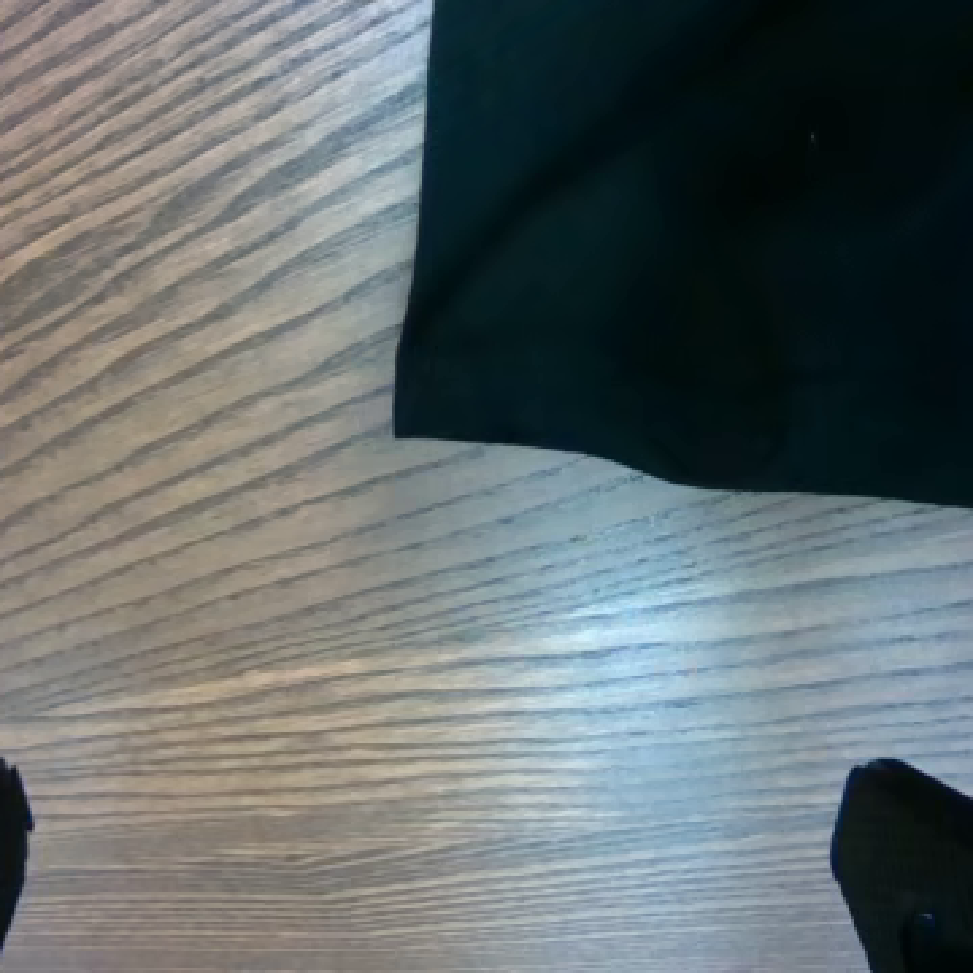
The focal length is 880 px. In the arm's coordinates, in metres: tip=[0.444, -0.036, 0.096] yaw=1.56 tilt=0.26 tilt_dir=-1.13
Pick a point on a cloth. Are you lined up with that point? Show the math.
Cloth: pixel (860, 247)
Spot straight below the gripper: (540, 431)
Error right in the picture: about 0.050 m
Error up in the picture: about 0.039 m
Picture right, in the arm's axes = (cos(yaw), sin(yaw)) = (cos(1.56), sin(1.56)) = (0.011, 1.000)
Picture up, in the arm's axes = (-sin(yaw), cos(yaw)) = (-1.000, 0.011)
Move = error right * picture right + error up * picture up = 0.050 * (0.011, 1.000) + 0.039 * (-1.000, 0.011) = (-0.038, 0.050) m
New position = tip + move = (0.444, -0.036) + (-0.038, 0.050) = (0.406, 0.014) m
Length of the move = sqrt((-0.038)^2 + 0.050^2) = 0.063 m
Lined up (within 0.02 m)? 0.063 >= 0.02, so no
